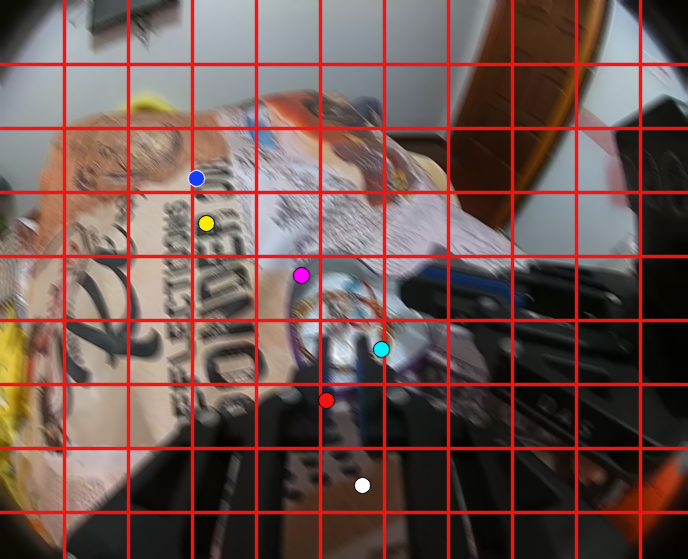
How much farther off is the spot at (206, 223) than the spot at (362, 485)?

9.2 cm

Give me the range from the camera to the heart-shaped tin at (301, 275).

17.7 cm

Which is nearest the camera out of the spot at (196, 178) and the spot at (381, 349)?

The spot at (381, 349)

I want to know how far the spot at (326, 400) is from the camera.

7.9 cm

